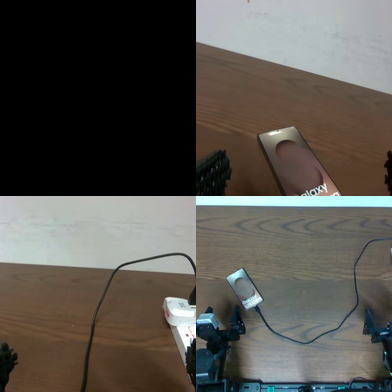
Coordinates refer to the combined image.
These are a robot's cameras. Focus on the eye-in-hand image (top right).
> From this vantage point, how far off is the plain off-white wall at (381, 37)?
About 53.2 centimeters from the camera.
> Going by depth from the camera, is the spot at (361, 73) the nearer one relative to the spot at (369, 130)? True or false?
False.
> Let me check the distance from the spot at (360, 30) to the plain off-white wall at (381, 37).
Approximately 7.2 centimeters.
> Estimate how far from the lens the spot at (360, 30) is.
Approximately 52.8 centimeters.
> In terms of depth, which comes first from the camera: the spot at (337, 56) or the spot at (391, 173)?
Going with the spot at (391, 173).
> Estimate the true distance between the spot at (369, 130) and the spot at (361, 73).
Around 25.3 centimeters.
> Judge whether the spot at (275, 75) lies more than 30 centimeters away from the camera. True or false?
True.
